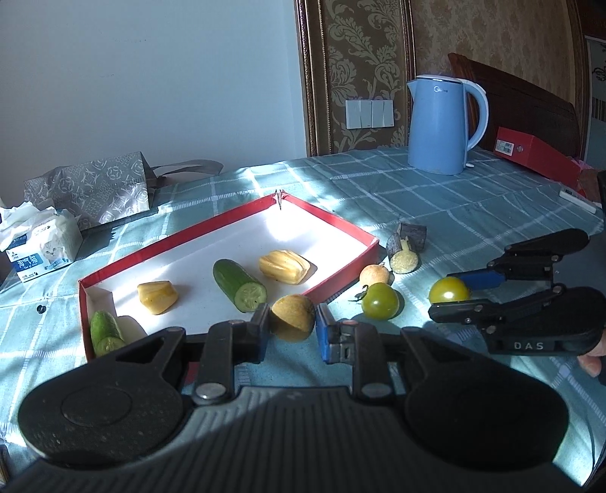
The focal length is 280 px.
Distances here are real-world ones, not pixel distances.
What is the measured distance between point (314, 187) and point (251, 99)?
0.398 meters

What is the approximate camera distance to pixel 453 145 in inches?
21.81

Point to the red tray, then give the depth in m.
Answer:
(235, 220), 0.398 m

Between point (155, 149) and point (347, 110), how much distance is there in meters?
0.571

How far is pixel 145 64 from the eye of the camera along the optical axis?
59.0cm

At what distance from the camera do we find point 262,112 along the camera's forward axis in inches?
30.04

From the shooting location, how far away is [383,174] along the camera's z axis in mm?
584

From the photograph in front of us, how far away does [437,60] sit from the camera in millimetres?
811

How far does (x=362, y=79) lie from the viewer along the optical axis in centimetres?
72.8

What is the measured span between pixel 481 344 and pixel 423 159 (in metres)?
0.506

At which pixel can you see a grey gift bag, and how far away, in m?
(91, 186), 0.437 m

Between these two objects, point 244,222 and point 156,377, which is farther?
point 244,222

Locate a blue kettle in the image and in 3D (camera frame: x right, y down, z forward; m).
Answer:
(441,125), at (0.336, -0.262, 0.541)

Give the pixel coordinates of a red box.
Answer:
(538, 151)

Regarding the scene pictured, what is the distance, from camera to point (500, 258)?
19.4cm

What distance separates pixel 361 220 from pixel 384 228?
0.038 meters

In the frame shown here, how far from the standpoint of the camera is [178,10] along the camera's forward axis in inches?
21.09

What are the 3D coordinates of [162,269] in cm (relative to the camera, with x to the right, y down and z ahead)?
(-16.6, 3.6, 33.0)

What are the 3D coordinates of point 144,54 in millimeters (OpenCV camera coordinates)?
(-414, -516, 573)

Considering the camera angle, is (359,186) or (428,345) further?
(359,186)

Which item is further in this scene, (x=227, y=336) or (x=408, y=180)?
(x=408, y=180)

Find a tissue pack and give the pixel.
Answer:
(36, 242)
